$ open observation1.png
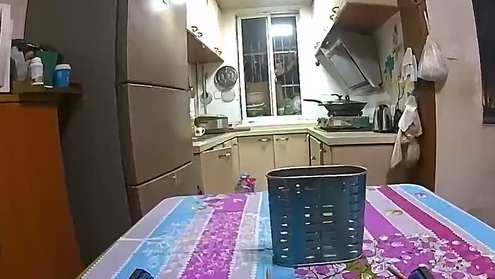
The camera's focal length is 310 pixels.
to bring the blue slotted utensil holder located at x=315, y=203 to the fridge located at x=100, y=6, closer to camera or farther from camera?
Farther
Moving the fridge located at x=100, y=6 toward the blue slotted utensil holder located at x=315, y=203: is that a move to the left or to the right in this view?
Right
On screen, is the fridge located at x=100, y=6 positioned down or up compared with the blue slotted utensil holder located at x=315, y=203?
Up
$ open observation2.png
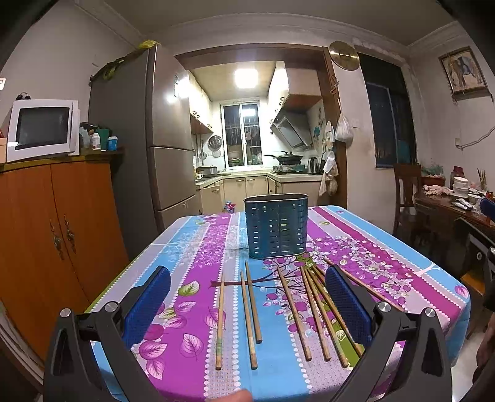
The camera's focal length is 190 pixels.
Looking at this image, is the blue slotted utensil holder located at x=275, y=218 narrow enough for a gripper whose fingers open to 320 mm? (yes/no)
Yes
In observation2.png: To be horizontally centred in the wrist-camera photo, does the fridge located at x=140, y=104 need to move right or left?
Right
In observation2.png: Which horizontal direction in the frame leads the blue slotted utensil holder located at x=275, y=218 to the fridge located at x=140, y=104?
Left
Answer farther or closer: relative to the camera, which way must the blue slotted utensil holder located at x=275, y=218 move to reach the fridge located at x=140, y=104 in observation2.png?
Farther
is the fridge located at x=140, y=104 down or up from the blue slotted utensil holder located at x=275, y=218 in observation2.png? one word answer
Up
